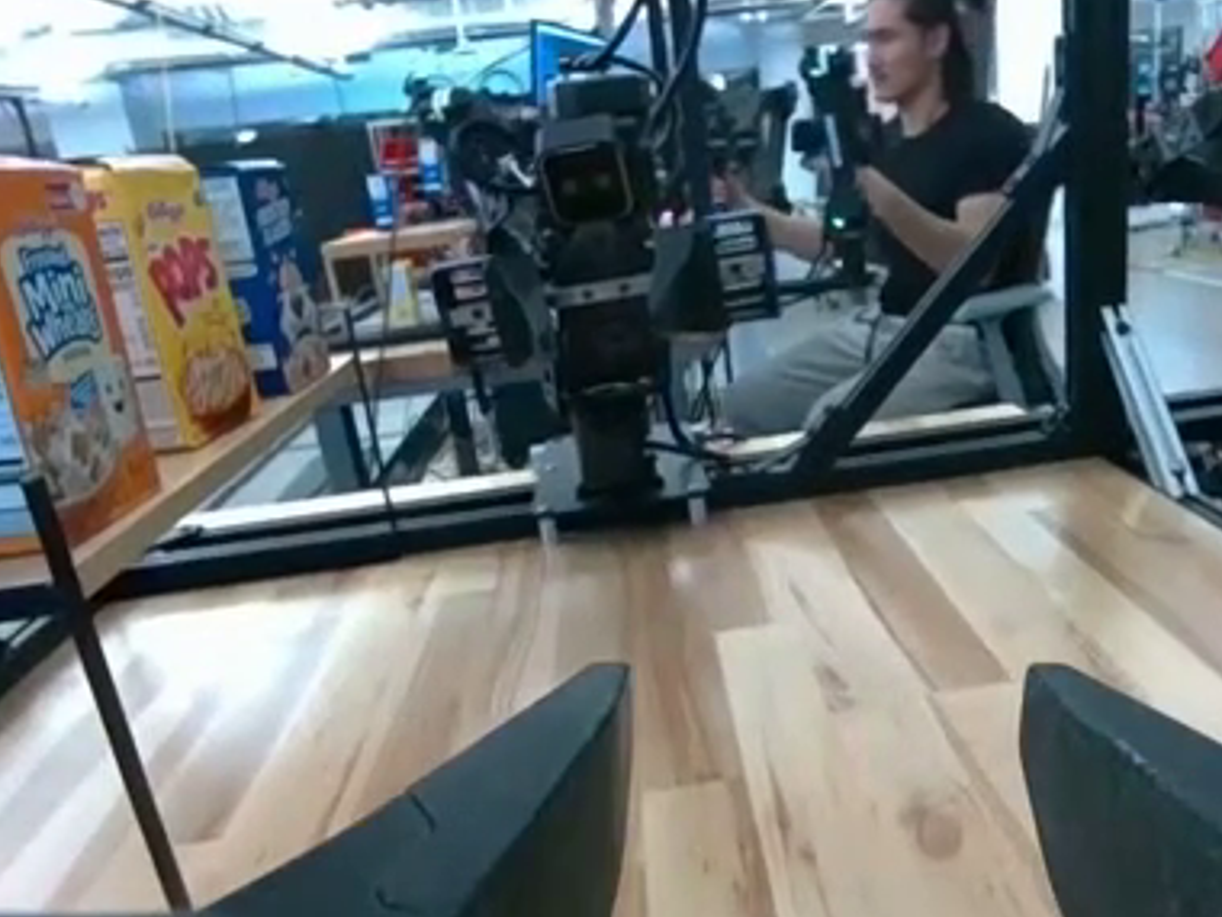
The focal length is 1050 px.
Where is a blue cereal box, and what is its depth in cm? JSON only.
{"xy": [249, 204], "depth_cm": 55.1}
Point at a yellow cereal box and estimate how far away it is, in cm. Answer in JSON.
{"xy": [178, 316], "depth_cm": 46.6}
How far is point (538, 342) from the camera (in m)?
0.550
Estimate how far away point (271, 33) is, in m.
3.609
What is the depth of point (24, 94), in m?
3.635
